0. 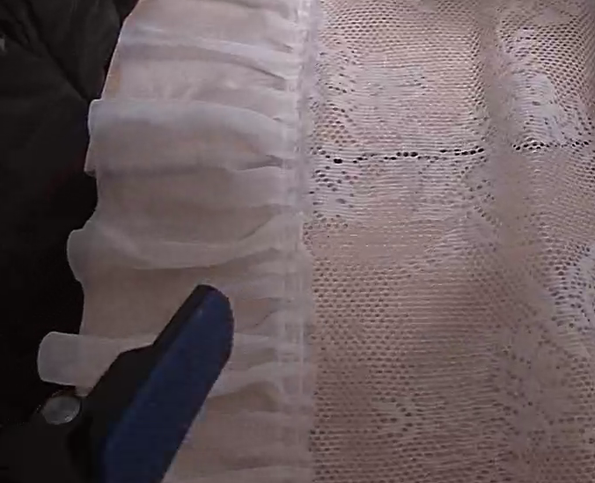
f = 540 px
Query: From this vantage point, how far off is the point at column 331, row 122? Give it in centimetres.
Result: I'd estimate 21.1 centimetres.
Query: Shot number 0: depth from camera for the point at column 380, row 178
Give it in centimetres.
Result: I'd say 19.9 centimetres.
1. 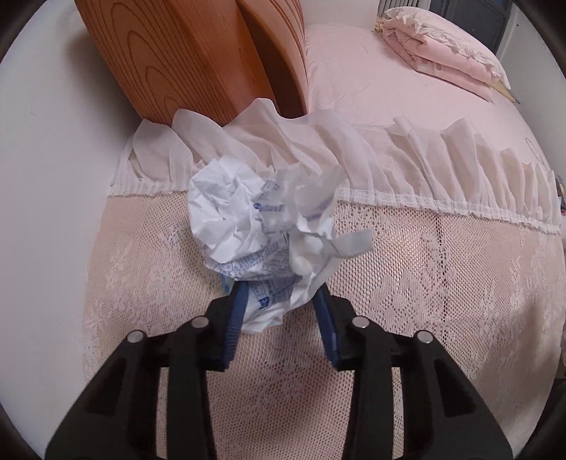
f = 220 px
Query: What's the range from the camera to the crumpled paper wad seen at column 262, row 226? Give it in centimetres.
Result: Approximately 10.6 centimetres.
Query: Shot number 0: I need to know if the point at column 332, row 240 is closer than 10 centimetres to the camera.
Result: nope
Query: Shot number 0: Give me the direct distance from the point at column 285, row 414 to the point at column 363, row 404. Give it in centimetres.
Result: It's about 2.6 centimetres.
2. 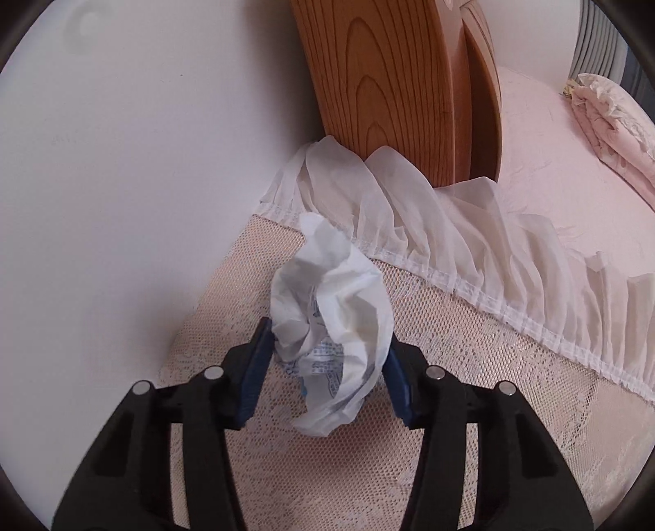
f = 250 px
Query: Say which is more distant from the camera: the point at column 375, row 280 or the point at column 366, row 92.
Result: The point at column 366, row 92, I'd say.
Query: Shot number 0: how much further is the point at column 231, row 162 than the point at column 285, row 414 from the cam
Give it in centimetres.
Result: 3.5 centimetres behind.
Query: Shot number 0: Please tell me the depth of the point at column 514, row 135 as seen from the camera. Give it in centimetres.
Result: I'd say 19.4 centimetres.
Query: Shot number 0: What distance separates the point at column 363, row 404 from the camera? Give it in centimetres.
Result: Roughly 17.3 centimetres.
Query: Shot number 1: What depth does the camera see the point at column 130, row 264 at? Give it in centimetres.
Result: Around 13.9 centimetres.
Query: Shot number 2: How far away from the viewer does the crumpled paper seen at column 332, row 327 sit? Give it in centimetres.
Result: Close to 9.2 centimetres.
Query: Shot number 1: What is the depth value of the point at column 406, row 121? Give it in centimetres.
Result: Roughly 15.7 centimetres.
